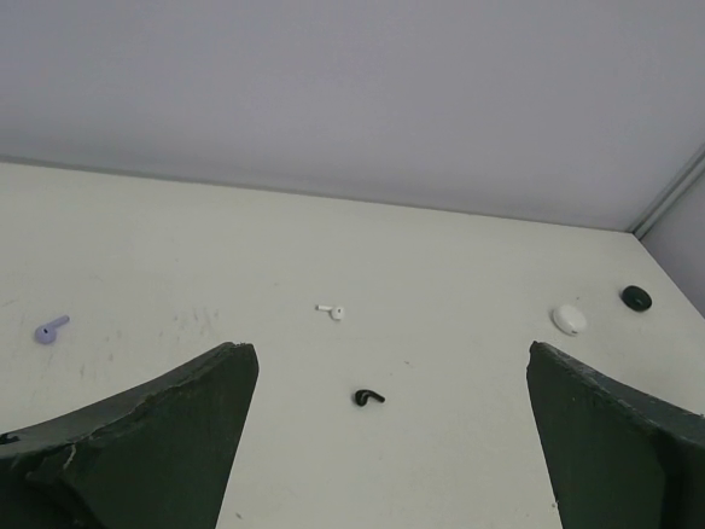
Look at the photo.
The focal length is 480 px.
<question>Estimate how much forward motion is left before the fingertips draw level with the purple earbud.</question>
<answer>15 cm</answer>
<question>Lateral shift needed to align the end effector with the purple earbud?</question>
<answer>30 cm left</answer>
